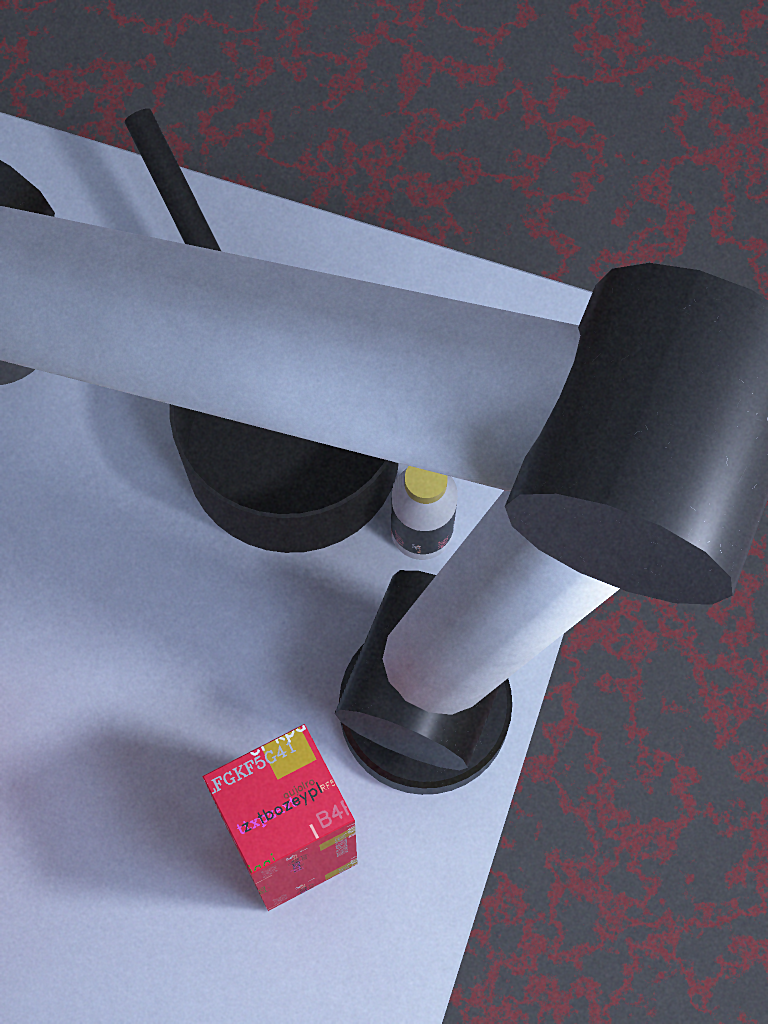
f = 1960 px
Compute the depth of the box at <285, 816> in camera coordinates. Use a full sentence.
Along the camera's viewing axis, the box at <285, 816> is 1.21 metres out.
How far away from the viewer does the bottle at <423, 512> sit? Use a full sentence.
The camera sees the bottle at <423, 512> at a depth of 1.39 metres.
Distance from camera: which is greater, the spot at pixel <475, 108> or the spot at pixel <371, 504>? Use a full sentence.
Ranking the spot at pixel <475, 108> and the spot at pixel <371, 504> by depth, the farther comes out as the spot at pixel <475, 108>.
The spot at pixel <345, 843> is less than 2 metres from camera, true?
Yes.
